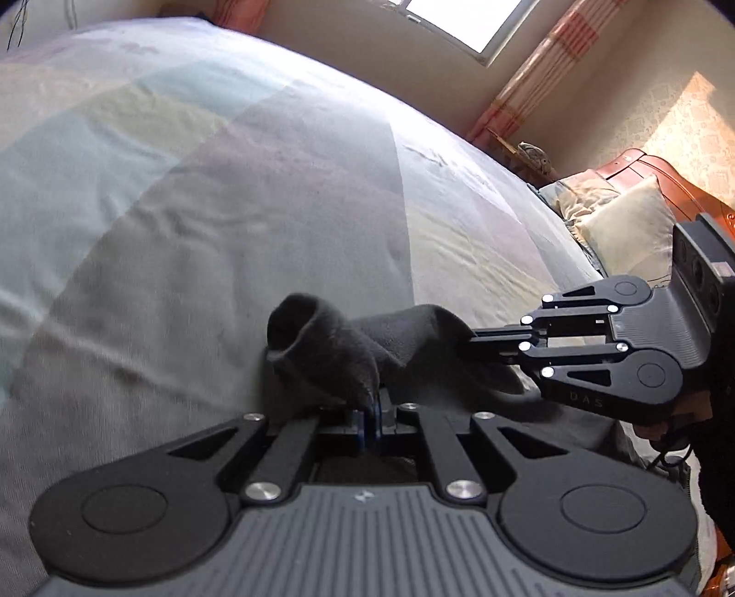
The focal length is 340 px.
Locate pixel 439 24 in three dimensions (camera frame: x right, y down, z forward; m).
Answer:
(0.510, -1.922, 1.662)

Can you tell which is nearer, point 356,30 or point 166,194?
point 166,194

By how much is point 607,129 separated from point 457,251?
208.6 cm

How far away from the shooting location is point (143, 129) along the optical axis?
0.255m

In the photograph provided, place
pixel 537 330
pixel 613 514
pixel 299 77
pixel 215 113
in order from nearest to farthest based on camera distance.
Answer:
pixel 613 514
pixel 537 330
pixel 215 113
pixel 299 77

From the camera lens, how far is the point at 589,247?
1067 mm

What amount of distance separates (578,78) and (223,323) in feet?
9.013

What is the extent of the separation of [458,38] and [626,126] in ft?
4.078

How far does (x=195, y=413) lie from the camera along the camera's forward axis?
0.144 m

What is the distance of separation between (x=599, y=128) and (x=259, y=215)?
7.653 ft

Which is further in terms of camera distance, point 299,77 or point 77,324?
point 299,77

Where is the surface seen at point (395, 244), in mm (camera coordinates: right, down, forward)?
(32, -65, 334)

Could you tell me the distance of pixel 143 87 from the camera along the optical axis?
1.006 ft

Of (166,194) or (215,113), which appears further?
(215,113)

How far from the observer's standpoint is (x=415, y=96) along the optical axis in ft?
6.358

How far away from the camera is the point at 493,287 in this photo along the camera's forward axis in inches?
15.52

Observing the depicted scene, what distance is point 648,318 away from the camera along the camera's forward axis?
169 millimetres

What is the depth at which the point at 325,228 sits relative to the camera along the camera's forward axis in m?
0.292

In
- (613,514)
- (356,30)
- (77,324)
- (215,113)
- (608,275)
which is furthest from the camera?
(356,30)

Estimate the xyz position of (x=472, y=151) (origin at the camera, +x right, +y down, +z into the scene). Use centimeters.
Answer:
(40.3, -58.6, 112.5)

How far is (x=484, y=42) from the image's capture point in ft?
5.641

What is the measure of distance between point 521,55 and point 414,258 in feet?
7.799

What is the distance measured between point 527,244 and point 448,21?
210.1 cm
